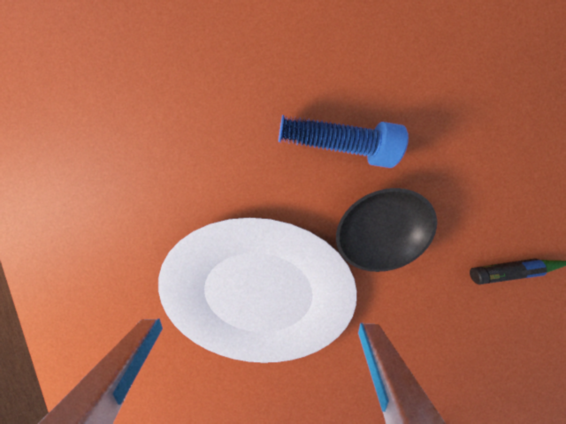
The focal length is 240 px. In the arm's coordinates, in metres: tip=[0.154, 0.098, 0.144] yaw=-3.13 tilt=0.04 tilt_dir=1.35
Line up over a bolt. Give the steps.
Bolt: at (350, 139)
Going straight down, the gripper lands at: (276, 198)
Offset right in the image ~ 0.054 m
Offset up in the image ~ 0.056 m
Image right, in the arm's axes = (cos(yaw), sin(yaw)) = (cos(-3.13), sin(-3.13)) = (-1.000, -0.012)
Image up, in the arm's axes = (-sin(yaw), cos(yaw)) = (0.012, -1.000)
Move = offset right * image right + offset up * image up = 0.054 * (-1.000, -0.012) + 0.056 * (0.012, -1.000) = (-0.053, -0.057) m
Goal = tip + move = (0.154, 0.098) + (-0.053, -0.057) = (0.101, 0.041) m
Distance to move = sqrt((-0.053)**2 + (-0.057)**2) = 0.078 m
Already lined up (within 0.02 m)? 0.078 >= 0.02, so no
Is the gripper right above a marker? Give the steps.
Marker: at (514, 270)
Going straight down, the gripper lands at: (276, 198)
Offset right in the image ~ 0.228 m
Offset up in the image ~ -0.065 m
Image right, in the arm's axes = (cos(yaw), sin(yaw)) = (cos(-3.13), sin(-3.13)) = (-1.000, -0.012)
Image up, in the arm's axes = (-sin(yaw), cos(yaw)) = (0.012, -1.000)
Move = offset right * image right + offset up * image up = 0.228 * (-1.000, -0.012) + (-0.065) * (0.012, -1.000) = (-0.229, 0.062) m
Goal = tip + move = (0.154, 0.098) + (-0.229, 0.062) = (-0.075, 0.160) m
Distance to move = sqrt((-0.229)**2 + 0.062**2) = 0.237 m
Lined up (within 0.02 m)? 0.237 >= 0.02, so no
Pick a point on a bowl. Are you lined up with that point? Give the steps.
Bowl: at (386, 230)
Going straight down, the gripper lands at: (276, 198)
Offset right in the image ~ 0.104 m
Offset up in the image ~ -0.029 m
Image right, in the arm's axes = (cos(yaw), sin(yaw)) = (cos(-3.13), sin(-3.13)) = (-1.000, -0.012)
Image up, in the arm's axes = (-sin(yaw), cos(yaw)) = (0.012, -1.000)
Move = offset right * image right + offset up * image up = 0.104 * (-1.000, -0.012) + (-0.029) * (0.012, -1.000) = (-0.104, 0.028) m
Goal = tip + move = (0.154, 0.098) + (-0.104, 0.028) = (0.050, 0.126) m
Distance to move = sqrt((-0.104)**2 + 0.028**2) = 0.108 m
Lined up (within 0.02 m)? 0.108 >= 0.02, so no
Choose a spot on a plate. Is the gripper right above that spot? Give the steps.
Plate: at (257, 290)
Going straight down, the gripper lands at: (276, 198)
Offset right in the image ~ -0.021 m
Offset up in the image ~ -0.110 m
Image right, in the arm's axes = (cos(yaw), sin(yaw)) = (cos(-3.13), sin(-3.13)) = (-1.000, -0.012)
Image up, in the arm's axes = (-sin(yaw), cos(yaw)) = (0.012, -1.000)
Move = offset right * image right + offset up * image up = -0.021 * (-1.000, -0.012) + (-0.110) * (0.012, -1.000) = (0.020, 0.110) m
Goal = tip + move = (0.154, 0.098) + (0.020, 0.110) = (0.174, 0.208) m
Distance to move = sqrt(0.020**2 + 0.110**2) = 0.112 m
Lined up (within 0.02 m)? 0.112 >= 0.02, so no
